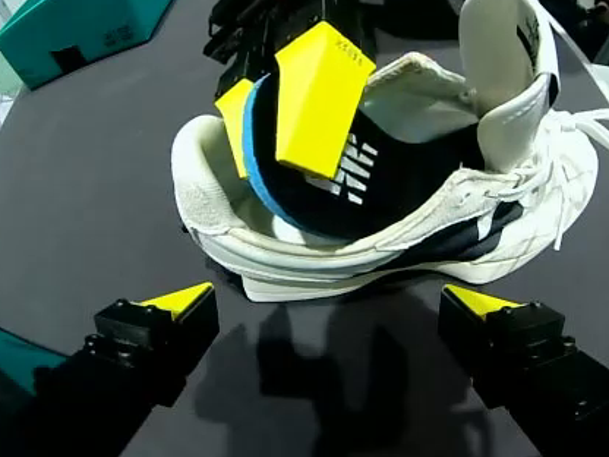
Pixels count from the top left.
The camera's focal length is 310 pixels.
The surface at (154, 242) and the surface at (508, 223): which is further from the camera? The surface at (154, 242)
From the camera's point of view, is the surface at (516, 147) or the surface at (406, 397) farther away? The surface at (406, 397)
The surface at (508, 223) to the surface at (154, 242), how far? 9.9 inches
